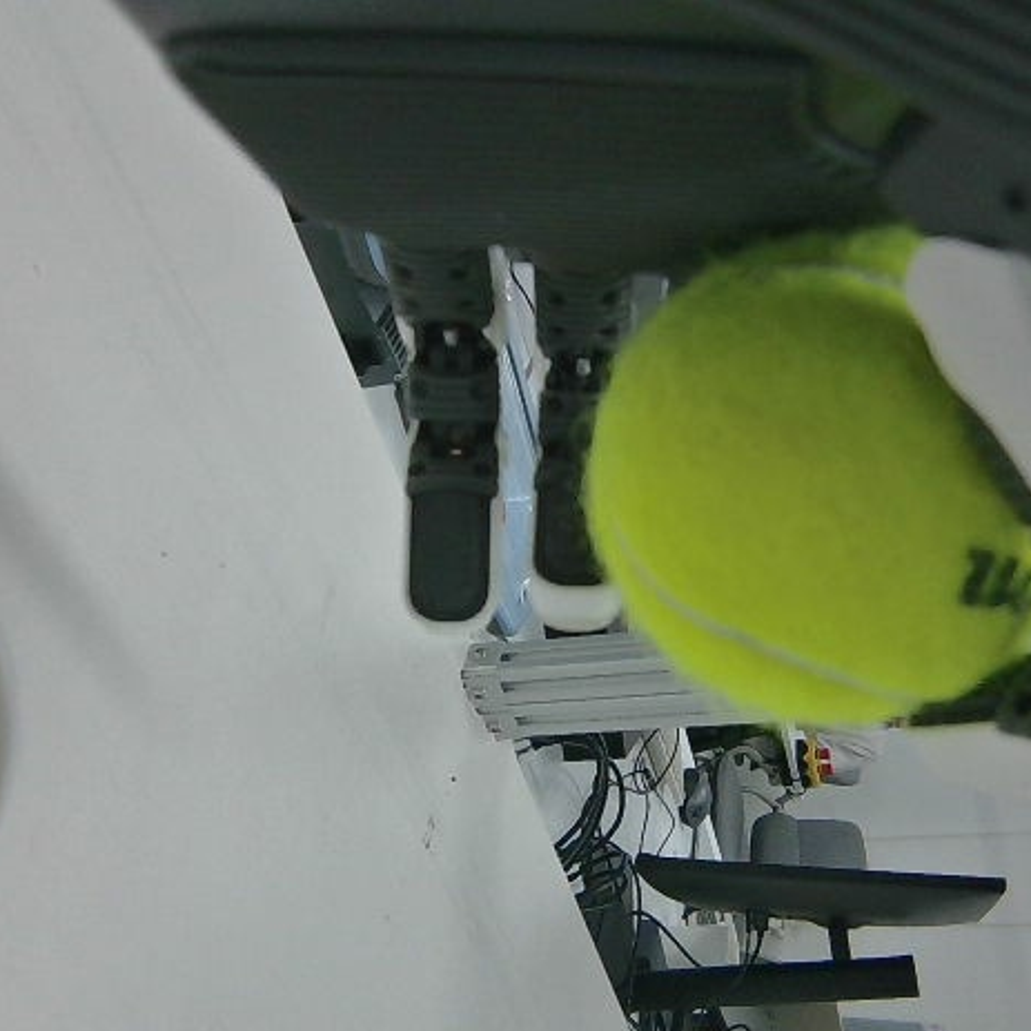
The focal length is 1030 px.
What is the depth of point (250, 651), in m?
0.47
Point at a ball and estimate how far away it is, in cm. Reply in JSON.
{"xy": [804, 533], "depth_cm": 10.5}
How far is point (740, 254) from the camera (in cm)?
10.4
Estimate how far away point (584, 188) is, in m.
0.09
